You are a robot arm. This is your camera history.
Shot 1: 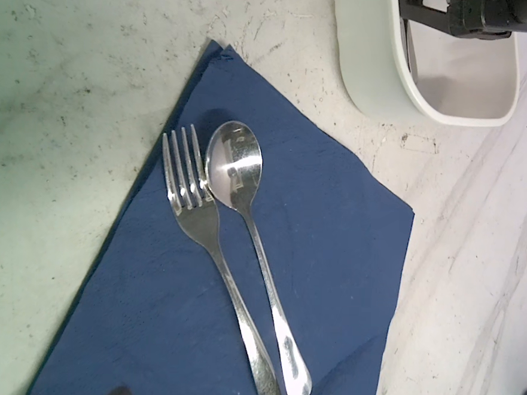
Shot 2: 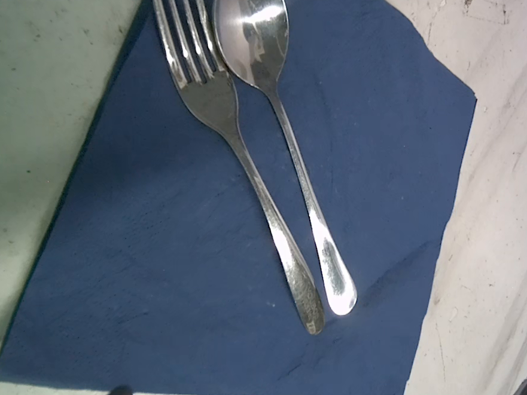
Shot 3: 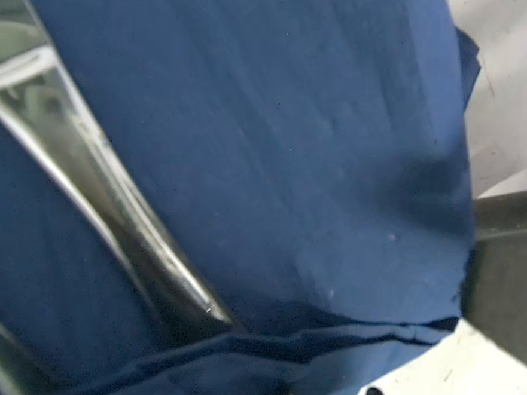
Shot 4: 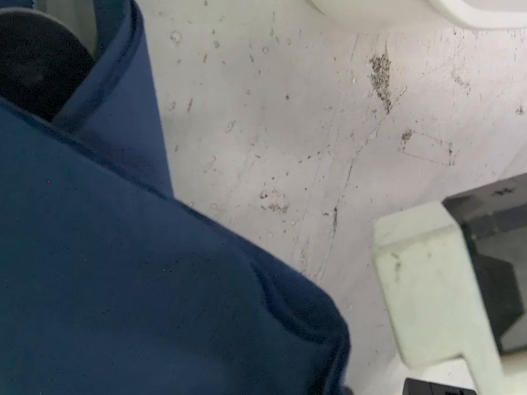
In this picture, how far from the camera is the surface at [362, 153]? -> approximately 0.189 m
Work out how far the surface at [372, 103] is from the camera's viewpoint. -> approximately 0.191 m
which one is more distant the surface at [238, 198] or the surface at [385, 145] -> the surface at [385, 145]
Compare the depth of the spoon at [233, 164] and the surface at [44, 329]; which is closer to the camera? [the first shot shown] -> the surface at [44, 329]
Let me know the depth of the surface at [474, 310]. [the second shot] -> approximately 0.279 m
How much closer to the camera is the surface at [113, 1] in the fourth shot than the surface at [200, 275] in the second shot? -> 0.053 m
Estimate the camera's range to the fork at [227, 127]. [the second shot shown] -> approximately 0.177 m
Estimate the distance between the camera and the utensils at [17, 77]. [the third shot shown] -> approximately 0.068 m
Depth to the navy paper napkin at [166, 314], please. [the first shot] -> approximately 0.216 m
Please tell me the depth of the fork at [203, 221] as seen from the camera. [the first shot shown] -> approximately 0.226 m
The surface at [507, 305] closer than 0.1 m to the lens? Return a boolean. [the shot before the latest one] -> true
